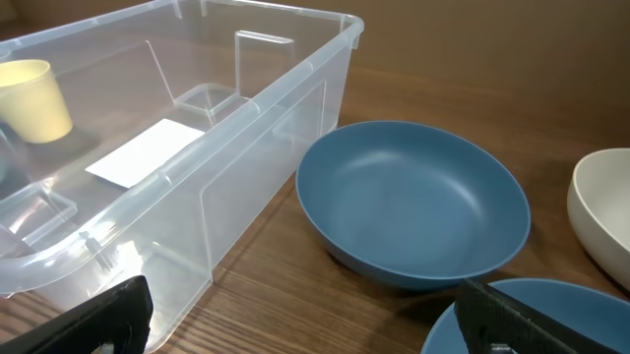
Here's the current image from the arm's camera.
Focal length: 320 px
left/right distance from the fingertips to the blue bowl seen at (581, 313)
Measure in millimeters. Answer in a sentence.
The left/right displacement of the blue bowl seen at (581, 313) relative to the tool tip is 175 millimeters to the right.

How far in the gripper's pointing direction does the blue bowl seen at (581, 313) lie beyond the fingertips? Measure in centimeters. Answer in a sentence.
Looking down the gripper's axis, the fingertips are behind the blue bowl seen at (581, 313) by 8.0 centimeters.

